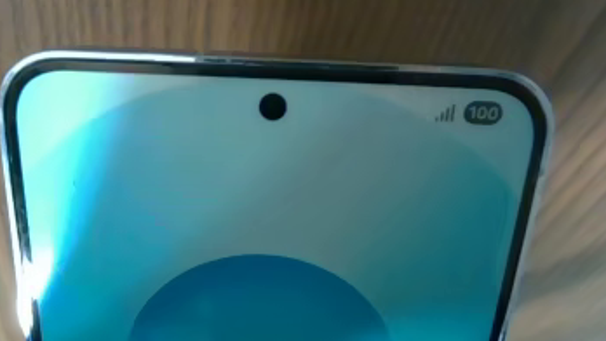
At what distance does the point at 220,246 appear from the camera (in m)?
0.081

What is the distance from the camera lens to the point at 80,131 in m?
0.075

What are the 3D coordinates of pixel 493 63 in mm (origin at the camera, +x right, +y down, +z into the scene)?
(51, -29, 162)

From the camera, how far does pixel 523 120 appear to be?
7.8cm

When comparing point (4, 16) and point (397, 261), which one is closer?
point (397, 261)

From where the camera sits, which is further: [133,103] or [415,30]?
[415,30]

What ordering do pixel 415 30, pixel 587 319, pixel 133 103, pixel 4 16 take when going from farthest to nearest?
pixel 587 319 → pixel 415 30 → pixel 4 16 → pixel 133 103

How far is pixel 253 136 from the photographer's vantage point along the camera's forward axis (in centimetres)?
7.6

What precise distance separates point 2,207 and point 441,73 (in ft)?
0.447

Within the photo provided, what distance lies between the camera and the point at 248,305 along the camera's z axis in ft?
0.274

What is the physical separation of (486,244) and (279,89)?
3.7cm

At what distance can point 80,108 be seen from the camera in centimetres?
7.4

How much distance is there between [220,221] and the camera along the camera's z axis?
8.0cm

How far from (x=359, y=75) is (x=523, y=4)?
0.092m

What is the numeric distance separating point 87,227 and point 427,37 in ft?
0.338

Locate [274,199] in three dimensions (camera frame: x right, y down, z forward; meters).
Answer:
(-0.004, 0.004, 0.079)

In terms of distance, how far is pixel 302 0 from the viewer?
0.134 m

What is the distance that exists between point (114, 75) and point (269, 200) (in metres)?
0.027

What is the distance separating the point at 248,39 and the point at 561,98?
0.100 m

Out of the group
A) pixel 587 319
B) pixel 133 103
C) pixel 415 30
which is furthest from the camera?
pixel 587 319

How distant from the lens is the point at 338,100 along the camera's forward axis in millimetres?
76

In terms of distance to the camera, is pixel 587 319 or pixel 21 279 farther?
pixel 587 319

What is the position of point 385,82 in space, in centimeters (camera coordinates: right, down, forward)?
(1.0, -1.1, 7.6)
